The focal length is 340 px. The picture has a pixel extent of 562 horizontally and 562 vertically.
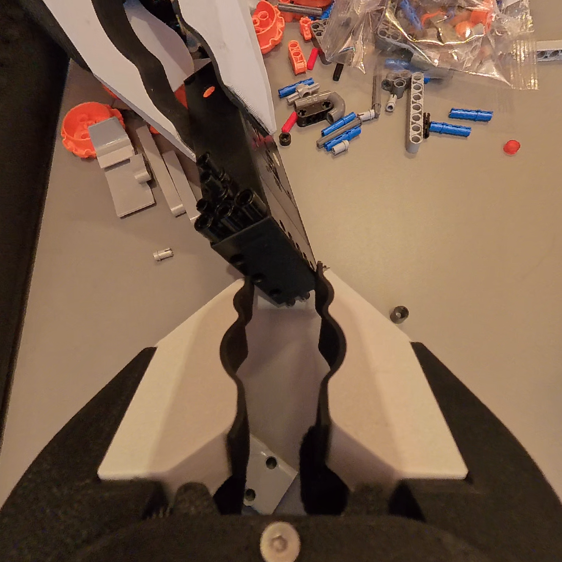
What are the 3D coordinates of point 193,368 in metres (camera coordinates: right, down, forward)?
(-0.022, 0.022, 0.084)

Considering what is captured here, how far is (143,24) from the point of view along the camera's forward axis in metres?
0.17

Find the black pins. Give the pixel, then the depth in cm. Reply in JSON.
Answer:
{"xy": [226, 206], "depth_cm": 11.6}

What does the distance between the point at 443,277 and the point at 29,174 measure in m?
0.25

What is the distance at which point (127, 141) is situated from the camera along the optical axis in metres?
0.22

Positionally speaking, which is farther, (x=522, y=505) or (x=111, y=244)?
(x=111, y=244)

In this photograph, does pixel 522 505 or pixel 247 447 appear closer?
pixel 522 505

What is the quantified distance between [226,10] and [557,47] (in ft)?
0.72

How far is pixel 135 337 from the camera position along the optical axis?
0.18 metres

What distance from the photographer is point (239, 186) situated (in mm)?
127

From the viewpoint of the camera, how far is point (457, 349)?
167mm

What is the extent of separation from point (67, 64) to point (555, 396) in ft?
1.22

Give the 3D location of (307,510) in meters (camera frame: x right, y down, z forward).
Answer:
(0.012, 0.104, 0.144)

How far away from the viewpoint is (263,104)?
0.494 ft

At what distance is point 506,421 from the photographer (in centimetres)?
15.2

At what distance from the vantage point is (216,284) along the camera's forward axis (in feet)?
0.62

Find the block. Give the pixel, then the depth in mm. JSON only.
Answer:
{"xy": [261, 255], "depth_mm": 125}

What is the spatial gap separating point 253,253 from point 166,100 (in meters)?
0.09
